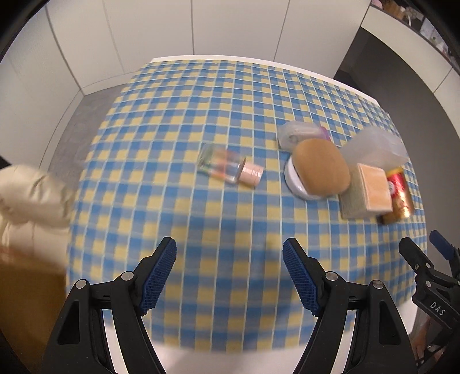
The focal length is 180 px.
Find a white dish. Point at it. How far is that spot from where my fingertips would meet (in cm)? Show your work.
Where the fingertips would meet: pixel (228, 241), depth ≈ 13.1 cm
White dish: pixel (293, 184), depth ≈ 16.8 cm
Ahead = object depth - fingertip depth = 16.8 - 13.1 = 3.7 cm
Right of the fingertips ≈ 6.4 cm
Down from the fingertips ≈ -4.5 cm
Total distance = √(ahead² + right² + down²) = √(3.7² + 6.4² + (-4.5)²) = 8.7 cm
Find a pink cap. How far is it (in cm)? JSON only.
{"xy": [251, 174], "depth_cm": 15.9}
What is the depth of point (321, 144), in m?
0.159
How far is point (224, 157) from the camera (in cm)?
18.0
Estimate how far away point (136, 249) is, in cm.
14.6
